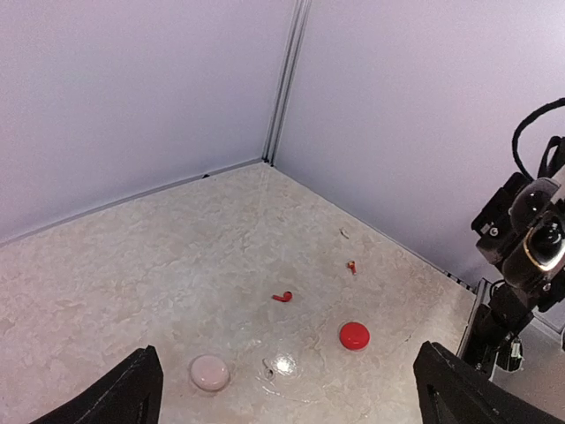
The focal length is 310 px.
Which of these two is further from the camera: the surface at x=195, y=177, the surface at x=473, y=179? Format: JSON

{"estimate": "surface at x=195, y=177"}

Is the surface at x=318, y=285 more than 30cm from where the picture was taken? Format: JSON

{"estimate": true}

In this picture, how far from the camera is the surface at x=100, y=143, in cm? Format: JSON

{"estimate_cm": 55.4}

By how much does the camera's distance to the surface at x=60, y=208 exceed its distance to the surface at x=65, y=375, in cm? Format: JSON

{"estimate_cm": 24.3}

